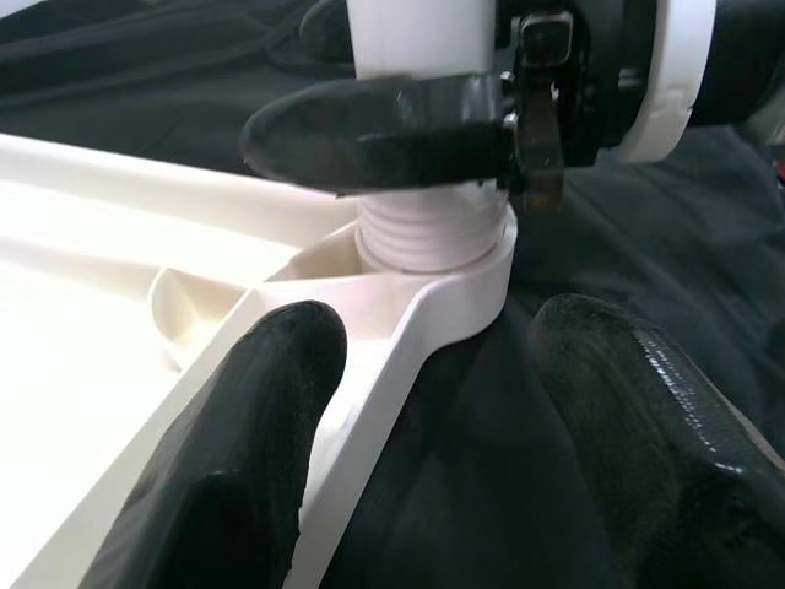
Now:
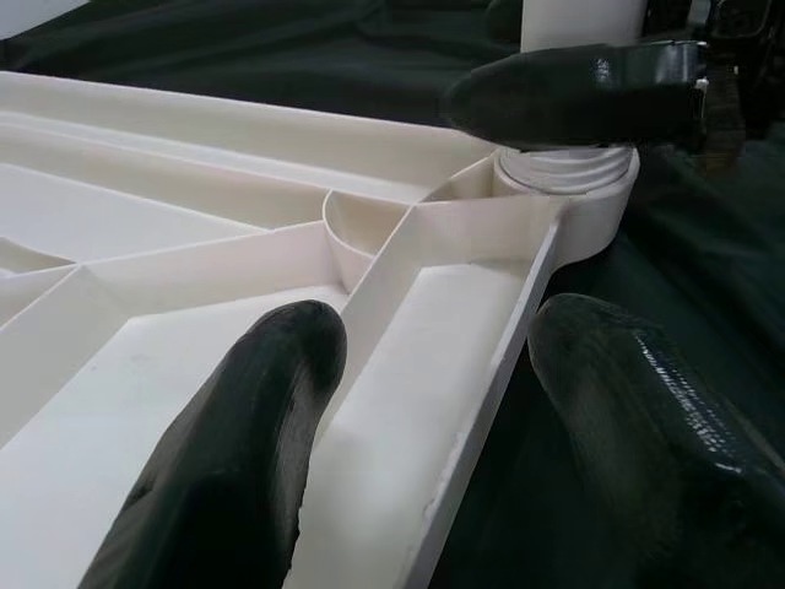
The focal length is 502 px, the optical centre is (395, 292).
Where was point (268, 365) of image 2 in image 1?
on the gripper
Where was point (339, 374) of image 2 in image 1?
on the gripper
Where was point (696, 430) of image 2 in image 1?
on the gripper
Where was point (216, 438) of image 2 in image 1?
on the gripper
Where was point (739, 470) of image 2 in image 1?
on the gripper
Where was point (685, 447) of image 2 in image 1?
on the gripper
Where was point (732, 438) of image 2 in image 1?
on the gripper
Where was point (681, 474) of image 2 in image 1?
on the gripper
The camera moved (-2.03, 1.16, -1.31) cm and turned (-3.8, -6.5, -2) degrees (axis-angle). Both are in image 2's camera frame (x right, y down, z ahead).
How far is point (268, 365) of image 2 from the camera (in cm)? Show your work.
Match in image 1: it moves with the camera, so can't triangulate
Depth ≈ 7.0 cm
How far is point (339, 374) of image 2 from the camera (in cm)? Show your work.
Match in image 1: it moves with the camera, so can't triangulate
Depth ≈ 9.5 cm
